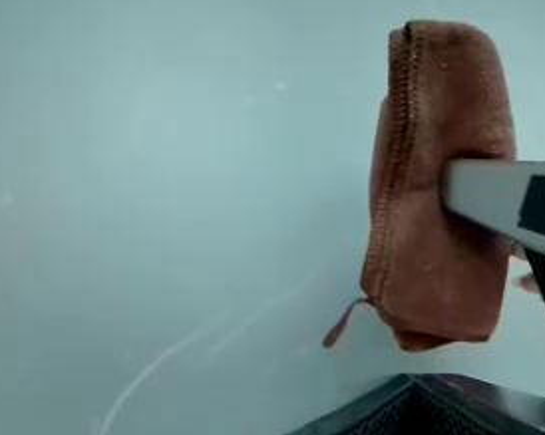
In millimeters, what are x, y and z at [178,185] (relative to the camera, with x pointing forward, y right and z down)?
(220, -65, -21)

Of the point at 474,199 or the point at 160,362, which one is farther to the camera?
the point at 160,362

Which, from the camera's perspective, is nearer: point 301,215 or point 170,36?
point 301,215

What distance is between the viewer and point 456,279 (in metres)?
0.112

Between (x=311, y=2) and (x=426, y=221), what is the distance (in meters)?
0.259

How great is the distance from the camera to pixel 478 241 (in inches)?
4.41

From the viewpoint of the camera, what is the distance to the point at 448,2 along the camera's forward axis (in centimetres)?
26.2

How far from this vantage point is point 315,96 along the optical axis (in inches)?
9.14

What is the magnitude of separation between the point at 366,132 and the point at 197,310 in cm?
17.2

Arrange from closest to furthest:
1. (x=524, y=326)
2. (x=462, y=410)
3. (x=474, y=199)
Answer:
(x=462, y=410)
(x=474, y=199)
(x=524, y=326)

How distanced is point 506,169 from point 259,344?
169 millimetres

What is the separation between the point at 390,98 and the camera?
4.70 inches

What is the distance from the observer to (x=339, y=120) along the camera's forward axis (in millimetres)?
224

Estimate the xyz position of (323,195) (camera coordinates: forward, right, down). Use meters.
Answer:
(0.209, 0.034, -0.015)

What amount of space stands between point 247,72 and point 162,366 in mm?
218

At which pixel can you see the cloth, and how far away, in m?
(436, 187), 0.121 m

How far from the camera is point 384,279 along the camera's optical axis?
0.386 ft

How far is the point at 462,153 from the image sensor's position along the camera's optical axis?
11.2 cm
